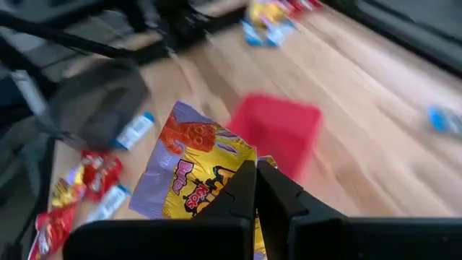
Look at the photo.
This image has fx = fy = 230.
the red packet near (103, 165) grip opening	6.4 cm
